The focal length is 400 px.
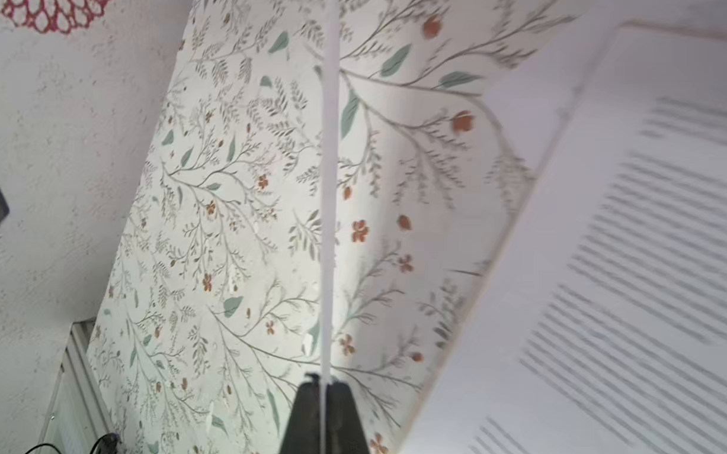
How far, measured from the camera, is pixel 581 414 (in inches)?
8.63

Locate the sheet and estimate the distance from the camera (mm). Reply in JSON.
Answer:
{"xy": [330, 142], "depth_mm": 326}

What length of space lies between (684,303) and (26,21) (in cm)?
67.5

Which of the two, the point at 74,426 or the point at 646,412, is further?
the point at 74,426

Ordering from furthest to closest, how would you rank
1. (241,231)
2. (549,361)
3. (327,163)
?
(241,231)
(327,163)
(549,361)

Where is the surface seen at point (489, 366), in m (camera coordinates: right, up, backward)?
(0.070, -0.073, -0.246)

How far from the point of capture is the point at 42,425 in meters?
0.682

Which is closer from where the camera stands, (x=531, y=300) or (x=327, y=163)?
(x=531, y=300)

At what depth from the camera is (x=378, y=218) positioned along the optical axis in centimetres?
29.8

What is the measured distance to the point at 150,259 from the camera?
1.653 ft

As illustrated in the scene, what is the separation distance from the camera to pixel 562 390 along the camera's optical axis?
22.4 cm

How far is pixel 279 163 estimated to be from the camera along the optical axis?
369 mm

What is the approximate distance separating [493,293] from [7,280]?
0.671 meters

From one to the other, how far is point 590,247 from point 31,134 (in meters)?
0.646

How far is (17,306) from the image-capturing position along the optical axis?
1.879 ft

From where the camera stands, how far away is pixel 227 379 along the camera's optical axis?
0.389m

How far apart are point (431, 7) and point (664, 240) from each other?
0.650 feet

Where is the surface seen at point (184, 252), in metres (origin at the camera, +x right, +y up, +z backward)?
(-0.212, -0.027, -0.456)
